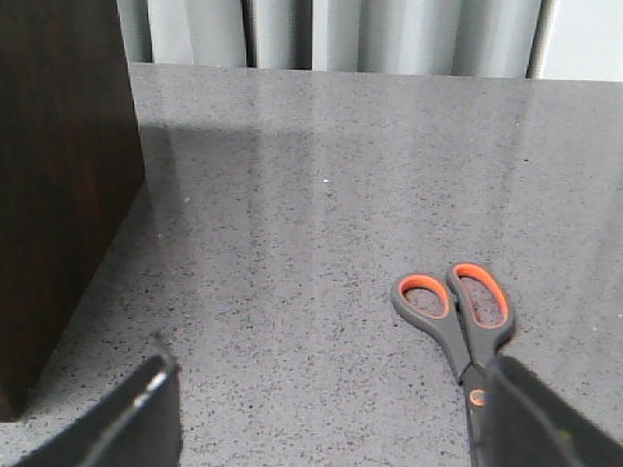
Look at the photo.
Find the real distance, not the image one, between the spot at (575, 203) and the spot at (613, 343). Give it in mm.
Roughly 160 mm.
how far between the spot at (155, 21) and the spot at (141, 57)
Give it in mm.
I get 61 mm.
Which is further off, the spot at (320, 221) or the spot at (87, 44)?
The farther one is the spot at (320, 221).
